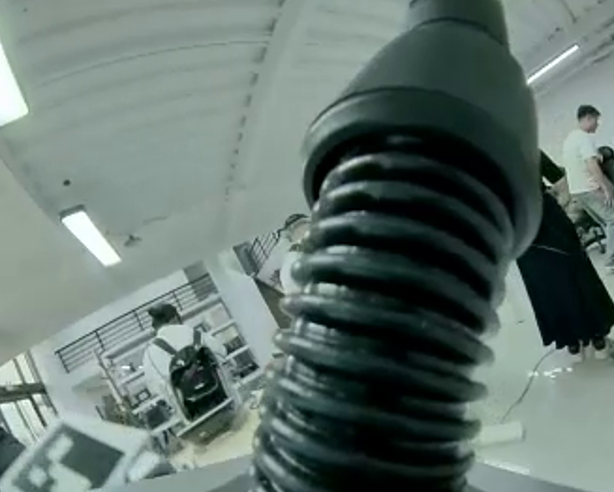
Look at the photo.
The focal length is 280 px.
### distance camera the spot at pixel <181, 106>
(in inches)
90.6 in or so.

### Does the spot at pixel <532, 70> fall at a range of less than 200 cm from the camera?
No

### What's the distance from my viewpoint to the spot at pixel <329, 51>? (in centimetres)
The camera is 248.7 cm from the spot at pixel <329, 51>.

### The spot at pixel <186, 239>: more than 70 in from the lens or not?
Yes

